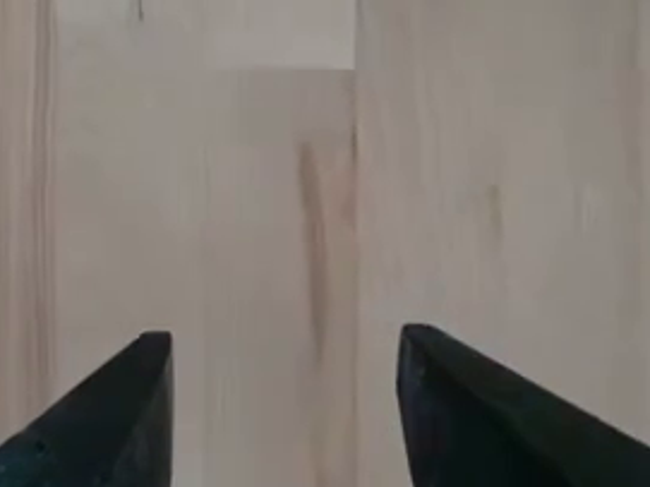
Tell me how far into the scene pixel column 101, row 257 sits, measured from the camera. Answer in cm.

23 centimeters

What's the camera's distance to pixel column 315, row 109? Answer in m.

0.25 meters

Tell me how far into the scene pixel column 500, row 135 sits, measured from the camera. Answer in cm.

26 centimeters

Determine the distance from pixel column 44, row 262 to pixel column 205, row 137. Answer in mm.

62 millimeters

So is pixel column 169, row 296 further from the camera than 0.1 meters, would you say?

Yes

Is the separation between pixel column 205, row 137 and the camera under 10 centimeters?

No

